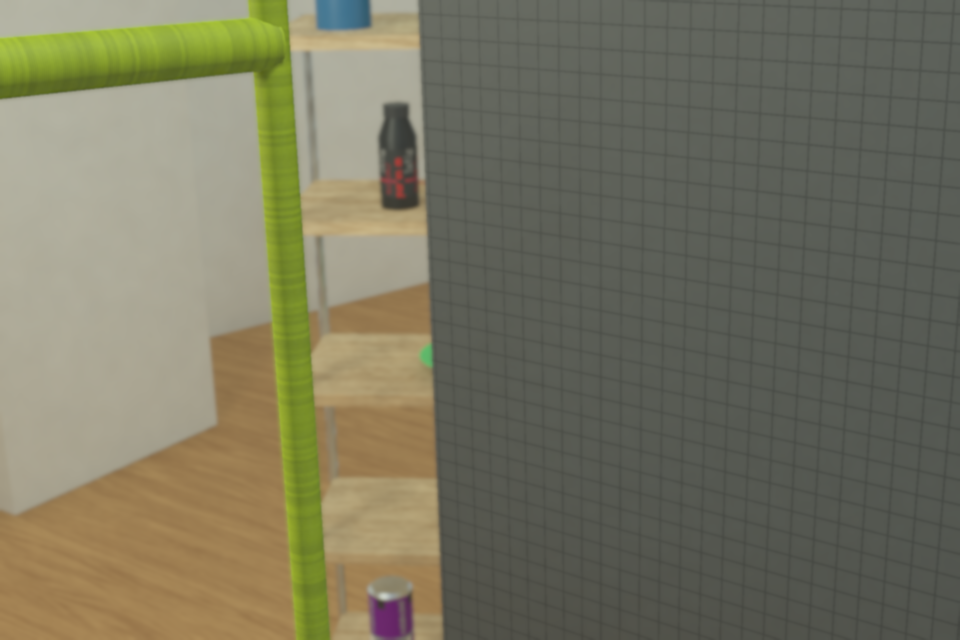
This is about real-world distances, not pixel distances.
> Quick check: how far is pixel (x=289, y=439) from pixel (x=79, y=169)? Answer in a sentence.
Going straight from pixel (x=289, y=439) to pixel (x=79, y=169) covers 2.439 m.
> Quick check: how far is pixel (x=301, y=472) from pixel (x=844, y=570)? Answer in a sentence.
Going straight from pixel (x=301, y=472) to pixel (x=844, y=570) covers 0.300 m.
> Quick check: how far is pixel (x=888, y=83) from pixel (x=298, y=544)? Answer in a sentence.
Going straight from pixel (x=888, y=83) to pixel (x=298, y=544) covers 0.286 m.
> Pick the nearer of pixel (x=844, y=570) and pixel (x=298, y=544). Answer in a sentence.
Of pixel (x=844, y=570) and pixel (x=298, y=544), the camera is closer to pixel (x=298, y=544).
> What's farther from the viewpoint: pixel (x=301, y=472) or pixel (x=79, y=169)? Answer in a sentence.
Checking pixel (x=301, y=472) against pixel (x=79, y=169), the farther from the camera turns out to be pixel (x=79, y=169).
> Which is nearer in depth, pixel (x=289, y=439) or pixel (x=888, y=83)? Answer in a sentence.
From the camera's viewpoint, the closer of pixel (x=289, y=439) and pixel (x=888, y=83) is pixel (x=289, y=439).
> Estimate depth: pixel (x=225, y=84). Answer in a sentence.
Seen from the camera, pixel (x=225, y=84) lies at a depth of 3.541 m.
